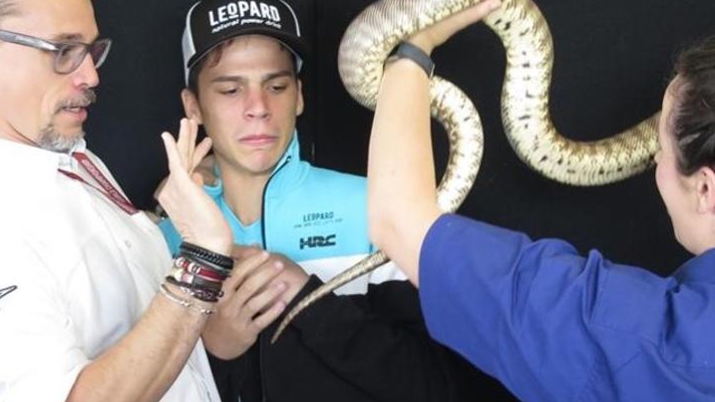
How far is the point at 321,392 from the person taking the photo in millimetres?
1817

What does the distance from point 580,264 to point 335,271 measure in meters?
0.84

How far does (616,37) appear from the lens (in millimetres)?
2338

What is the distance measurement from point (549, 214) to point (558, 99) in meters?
0.27

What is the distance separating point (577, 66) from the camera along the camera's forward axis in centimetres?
235

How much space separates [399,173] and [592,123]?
3.80ft

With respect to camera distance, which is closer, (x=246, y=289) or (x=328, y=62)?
(x=246, y=289)

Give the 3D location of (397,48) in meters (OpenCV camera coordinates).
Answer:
(0.06, -0.23, 1.57)

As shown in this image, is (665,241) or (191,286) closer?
(191,286)

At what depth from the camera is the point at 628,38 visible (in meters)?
2.34

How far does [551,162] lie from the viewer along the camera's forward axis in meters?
1.98

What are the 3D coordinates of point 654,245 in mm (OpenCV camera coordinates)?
(695, 104, 2418)

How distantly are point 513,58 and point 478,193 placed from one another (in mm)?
641

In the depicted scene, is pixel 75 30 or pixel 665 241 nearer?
pixel 75 30

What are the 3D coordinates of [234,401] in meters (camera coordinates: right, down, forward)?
(-0.21, 0.35, 1.84)

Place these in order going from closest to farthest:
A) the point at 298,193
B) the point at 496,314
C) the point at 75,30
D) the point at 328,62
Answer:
1. the point at 496,314
2. the point at 75,30
3. the point at 298,193
4. the point at 328,62

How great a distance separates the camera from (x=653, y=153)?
2.01m

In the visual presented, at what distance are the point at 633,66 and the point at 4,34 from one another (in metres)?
1.38

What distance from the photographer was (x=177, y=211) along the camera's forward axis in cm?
142

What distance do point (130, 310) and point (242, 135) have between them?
491 mm

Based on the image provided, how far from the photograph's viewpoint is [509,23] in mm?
1725

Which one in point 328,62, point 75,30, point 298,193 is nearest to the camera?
point 75,30

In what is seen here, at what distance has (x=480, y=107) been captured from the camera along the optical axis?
237cm
